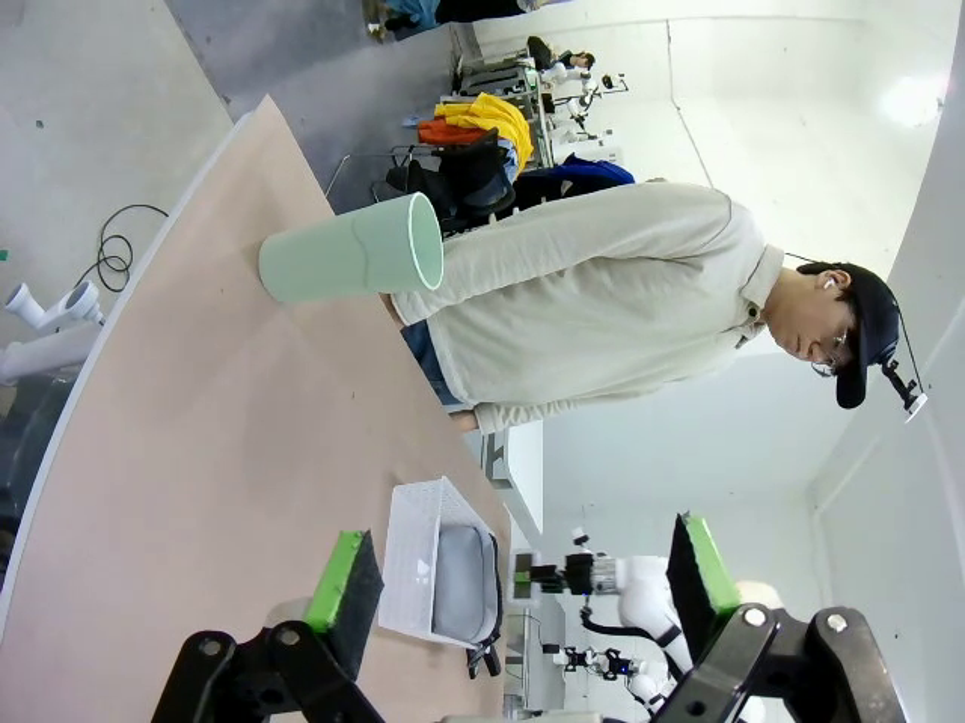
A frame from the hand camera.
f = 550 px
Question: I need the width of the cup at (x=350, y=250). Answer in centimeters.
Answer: 7.1

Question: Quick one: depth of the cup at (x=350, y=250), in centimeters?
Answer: 44.3

